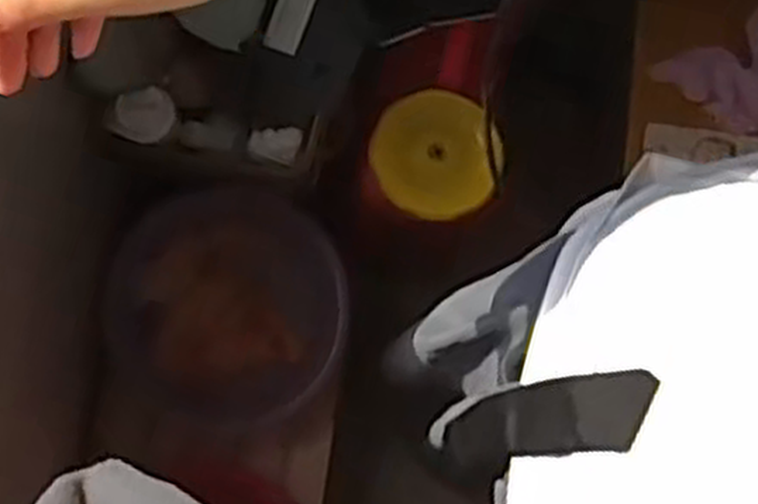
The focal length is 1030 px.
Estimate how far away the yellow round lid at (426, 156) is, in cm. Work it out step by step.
Opposite edges: (366, 158), (503, 158)
Actual size ≈ 13.0 cm
Apparent size = 503 − 366 = 137 px
Distance = focal length × actual size / apparent size = 1030 × 13.0 / 137 = 97.7 cm
